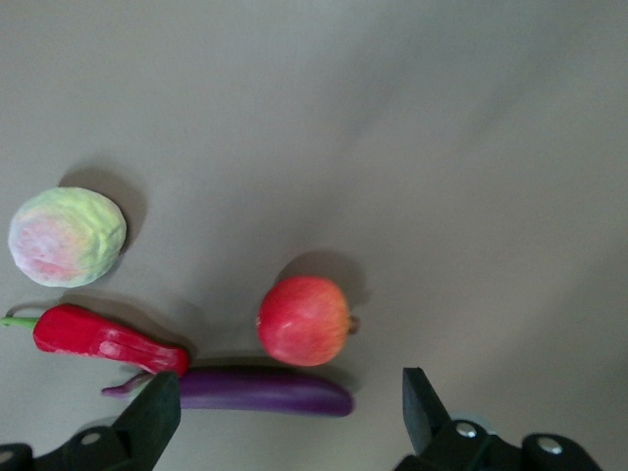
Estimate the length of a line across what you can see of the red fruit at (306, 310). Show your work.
Physical size ≈ 7.4 cm
Opposite edges: (306, 277), (306, 365)
Apparent size = 365 - 277 = 88 px
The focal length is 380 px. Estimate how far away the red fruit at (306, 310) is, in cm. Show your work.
Distance = focal length * physical size / apparent size = 380 * 7.4 / 88 = 32.0 cm
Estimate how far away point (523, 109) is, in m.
0.305
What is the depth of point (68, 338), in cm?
32.9
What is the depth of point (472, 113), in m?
0.305
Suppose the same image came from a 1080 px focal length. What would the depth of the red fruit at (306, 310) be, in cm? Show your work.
Distance = focal length * physical size / apparent size = 1080 * 7.4 / 88 = 90.8 cm
